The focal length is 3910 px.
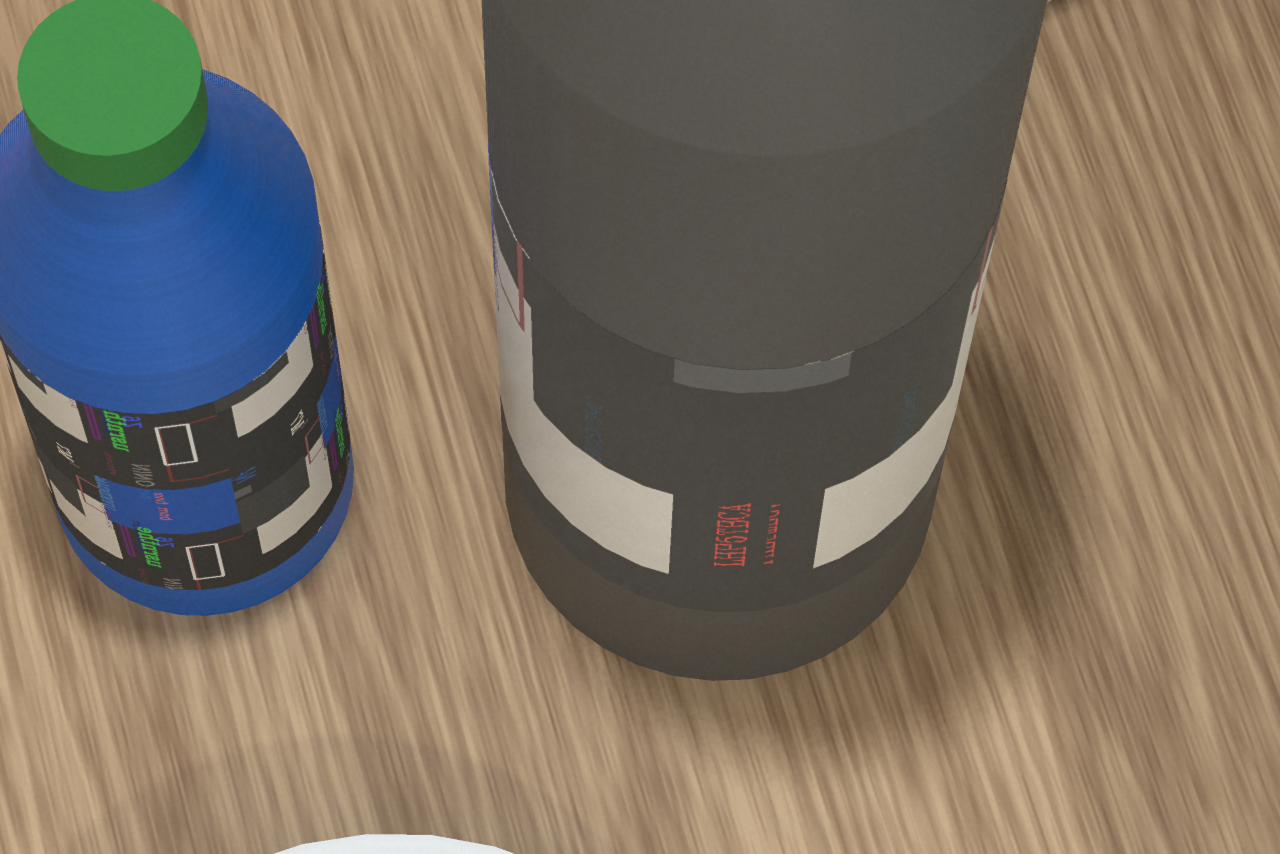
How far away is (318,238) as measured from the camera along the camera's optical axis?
693 millimetres

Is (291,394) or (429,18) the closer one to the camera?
(291,394)

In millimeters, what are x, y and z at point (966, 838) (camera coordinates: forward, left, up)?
(770, -64, -81)

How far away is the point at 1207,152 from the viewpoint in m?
0.830

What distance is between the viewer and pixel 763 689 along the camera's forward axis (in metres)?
0.782

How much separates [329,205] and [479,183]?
0.032 m

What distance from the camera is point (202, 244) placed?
662mm

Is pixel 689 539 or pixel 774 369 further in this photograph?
pixel 689 539

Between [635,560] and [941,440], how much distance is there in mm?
61

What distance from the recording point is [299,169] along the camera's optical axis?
686 millimetres

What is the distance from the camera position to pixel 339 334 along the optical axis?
81.1 cm

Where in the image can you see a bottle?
(169, 315)

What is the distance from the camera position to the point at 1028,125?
32.75 inches

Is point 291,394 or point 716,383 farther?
point 291,394

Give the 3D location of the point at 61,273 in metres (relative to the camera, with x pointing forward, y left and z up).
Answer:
(0.664, 0.098, 0.026)

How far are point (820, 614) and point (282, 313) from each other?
0.136 m

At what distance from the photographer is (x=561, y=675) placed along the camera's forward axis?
0.782m

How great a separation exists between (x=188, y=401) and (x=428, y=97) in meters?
0.162
